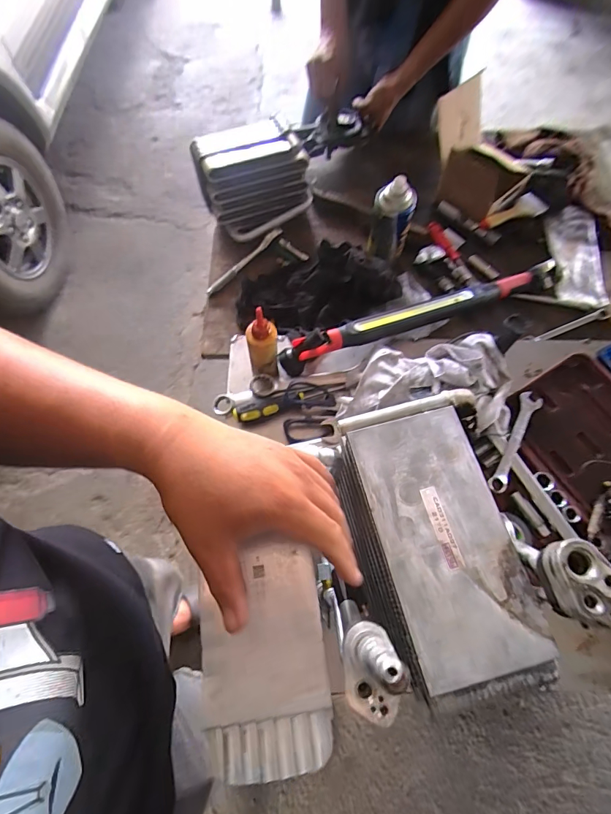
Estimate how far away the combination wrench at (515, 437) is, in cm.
58.1
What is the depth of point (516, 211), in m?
0.808
